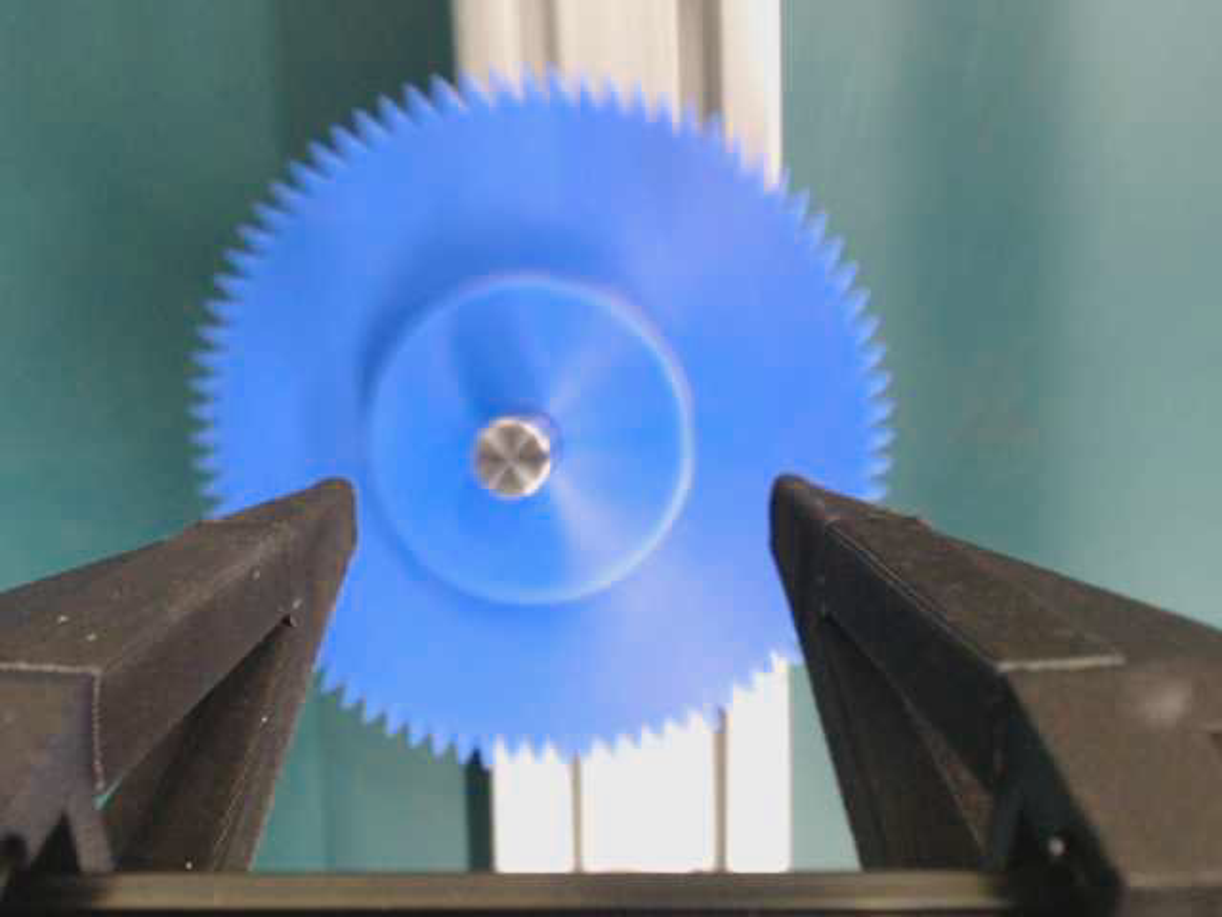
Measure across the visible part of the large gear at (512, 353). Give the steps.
Physical size ≈ 10.8 cm
Endpoints: (365, 115), (726, 698)
Apparent size = √((726 - 365)² + (698 - 115)²) = 686 px
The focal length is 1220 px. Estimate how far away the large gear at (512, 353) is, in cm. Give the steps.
Depth = focal length × physical size / apparent size = 1220 × 10.8 / 686 = 19.2 cm
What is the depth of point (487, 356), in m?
0.180
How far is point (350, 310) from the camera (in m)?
0.184
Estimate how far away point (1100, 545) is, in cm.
23.9
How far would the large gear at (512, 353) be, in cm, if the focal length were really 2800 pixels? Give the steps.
Depth = focal length × physical size / apparent size = 2800 × 10.8 / 686 = 44.1 cm
